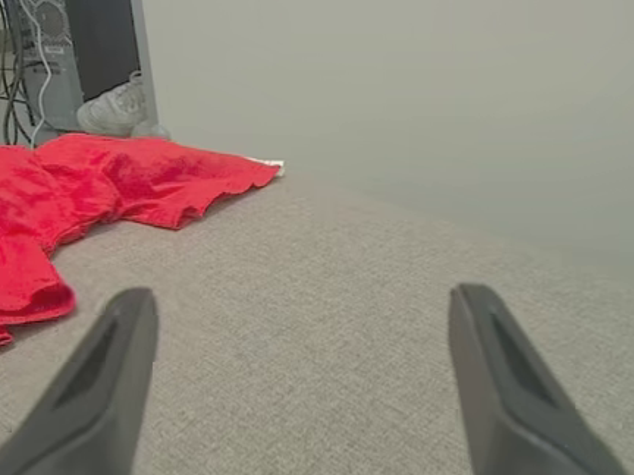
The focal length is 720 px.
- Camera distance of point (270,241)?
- 41.3 centimetres
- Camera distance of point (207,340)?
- 31.7 centimetres
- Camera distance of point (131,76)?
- 172.6 centimetres
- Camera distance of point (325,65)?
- 78.5 centimetres
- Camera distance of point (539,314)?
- 33.7 centimetres
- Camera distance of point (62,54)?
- 153.6 centimetres
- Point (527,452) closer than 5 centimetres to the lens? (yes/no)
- No
